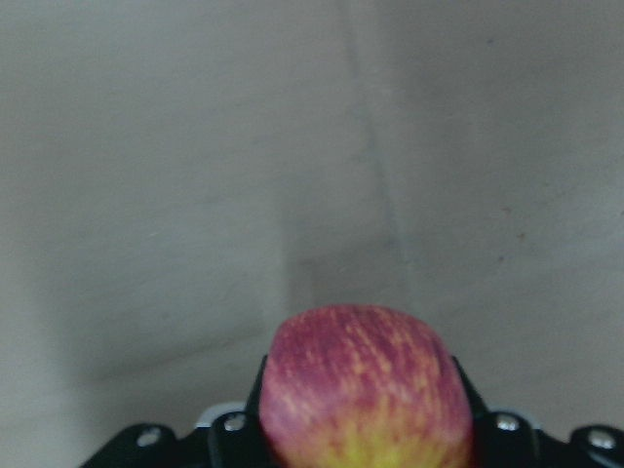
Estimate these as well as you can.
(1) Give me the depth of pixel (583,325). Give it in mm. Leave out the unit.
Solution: 203
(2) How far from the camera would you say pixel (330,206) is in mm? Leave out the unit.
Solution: 196
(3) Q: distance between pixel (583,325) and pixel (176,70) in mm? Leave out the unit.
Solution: 211
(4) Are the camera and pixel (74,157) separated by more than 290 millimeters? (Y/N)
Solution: N
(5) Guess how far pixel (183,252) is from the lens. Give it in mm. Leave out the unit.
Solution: 193
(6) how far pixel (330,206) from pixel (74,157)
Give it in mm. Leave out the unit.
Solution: 110
